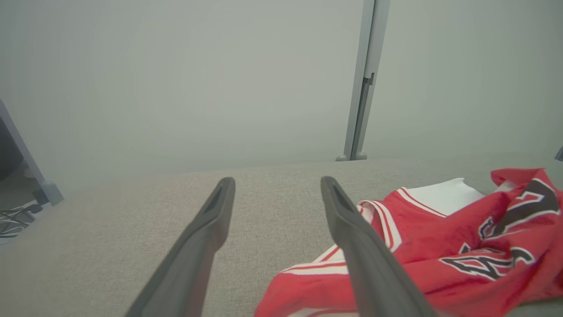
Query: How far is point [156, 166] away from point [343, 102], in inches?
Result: ~24.3 in
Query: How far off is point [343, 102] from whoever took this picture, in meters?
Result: Around 0.669 m.
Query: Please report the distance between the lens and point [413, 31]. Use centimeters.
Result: It's roughly 59.6 cm from the lens.
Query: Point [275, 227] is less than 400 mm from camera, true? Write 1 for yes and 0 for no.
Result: 1
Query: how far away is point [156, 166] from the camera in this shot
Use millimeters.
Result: Point [156, 166] sits about 679 mm away.
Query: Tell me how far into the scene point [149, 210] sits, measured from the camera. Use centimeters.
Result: Estimated at 31.1 cm.
